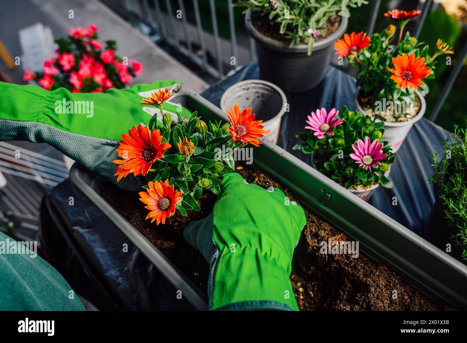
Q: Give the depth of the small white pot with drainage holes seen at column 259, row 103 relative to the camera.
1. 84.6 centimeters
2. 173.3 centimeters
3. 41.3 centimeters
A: 1.
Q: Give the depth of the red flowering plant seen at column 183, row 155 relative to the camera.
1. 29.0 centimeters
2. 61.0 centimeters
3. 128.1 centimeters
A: 2.
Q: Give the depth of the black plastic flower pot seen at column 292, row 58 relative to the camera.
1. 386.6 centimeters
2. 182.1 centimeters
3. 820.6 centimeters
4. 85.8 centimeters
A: 4.
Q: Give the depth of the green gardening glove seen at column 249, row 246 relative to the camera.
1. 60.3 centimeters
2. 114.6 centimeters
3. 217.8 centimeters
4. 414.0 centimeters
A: 1.
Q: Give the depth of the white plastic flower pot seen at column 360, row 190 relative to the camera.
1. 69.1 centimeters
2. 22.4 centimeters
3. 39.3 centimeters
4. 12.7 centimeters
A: 1.
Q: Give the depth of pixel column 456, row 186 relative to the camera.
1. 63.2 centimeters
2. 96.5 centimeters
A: 1.
